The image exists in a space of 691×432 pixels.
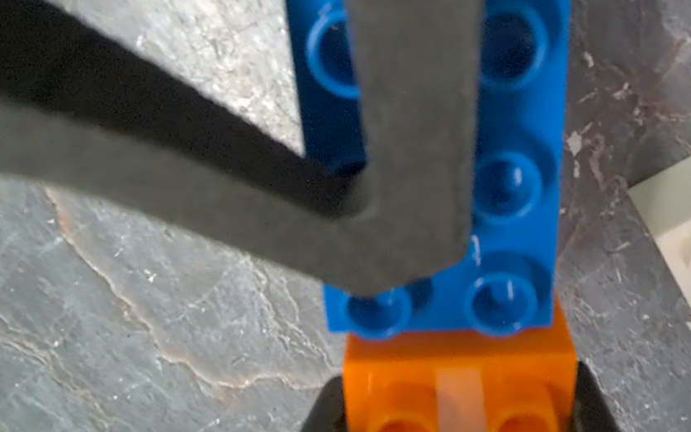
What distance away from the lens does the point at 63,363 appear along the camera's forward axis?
0.181 metres

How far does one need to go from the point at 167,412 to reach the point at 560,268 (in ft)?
0.395

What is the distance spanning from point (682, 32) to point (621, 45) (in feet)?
0.044

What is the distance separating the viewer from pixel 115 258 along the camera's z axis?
159 millimetres

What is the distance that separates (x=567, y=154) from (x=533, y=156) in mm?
70

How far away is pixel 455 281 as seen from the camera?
0.073 metres

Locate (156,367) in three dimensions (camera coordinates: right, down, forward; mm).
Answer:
(-50, 37, 177)

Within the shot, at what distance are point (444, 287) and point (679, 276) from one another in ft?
0.245

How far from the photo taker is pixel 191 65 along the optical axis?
0.419 ft

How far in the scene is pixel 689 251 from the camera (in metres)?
0.111

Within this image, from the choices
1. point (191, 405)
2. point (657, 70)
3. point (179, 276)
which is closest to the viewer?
point (657, 70)

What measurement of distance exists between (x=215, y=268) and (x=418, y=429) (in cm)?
8.3

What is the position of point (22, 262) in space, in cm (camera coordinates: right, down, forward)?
(-8.0, 0.9, 16.3)

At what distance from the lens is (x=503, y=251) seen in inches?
2.79

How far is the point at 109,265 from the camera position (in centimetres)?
16.0

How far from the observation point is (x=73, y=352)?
0.178 meters

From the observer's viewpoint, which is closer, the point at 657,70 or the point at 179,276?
the point at 657,70

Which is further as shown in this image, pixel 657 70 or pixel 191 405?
pixel 191 405

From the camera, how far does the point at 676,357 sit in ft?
0.495

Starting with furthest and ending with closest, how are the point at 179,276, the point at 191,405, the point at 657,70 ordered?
1. the point at 191,405
2. the point at 179,276
3. the point at 657,70

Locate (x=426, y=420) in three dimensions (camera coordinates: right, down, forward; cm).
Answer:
(1.2, 2.6, 8.5)
